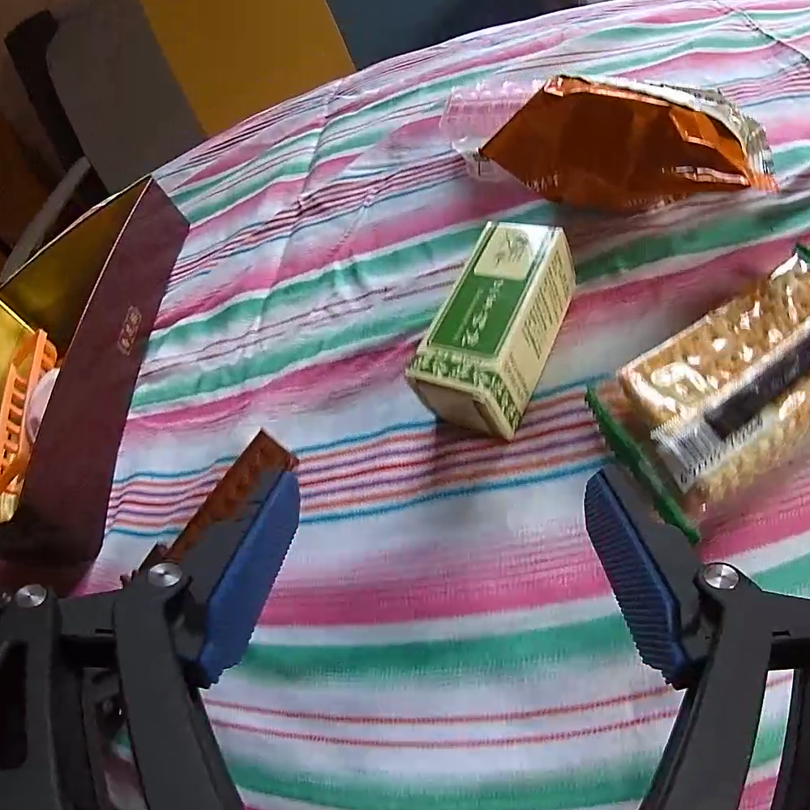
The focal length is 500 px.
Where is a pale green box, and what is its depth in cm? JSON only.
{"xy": [475, 370], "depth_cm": 14.8}
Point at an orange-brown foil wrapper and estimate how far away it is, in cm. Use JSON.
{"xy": [588, 143], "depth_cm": 17.7}
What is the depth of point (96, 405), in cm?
22.2
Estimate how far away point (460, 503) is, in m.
0.154
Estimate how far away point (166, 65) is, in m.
0.846
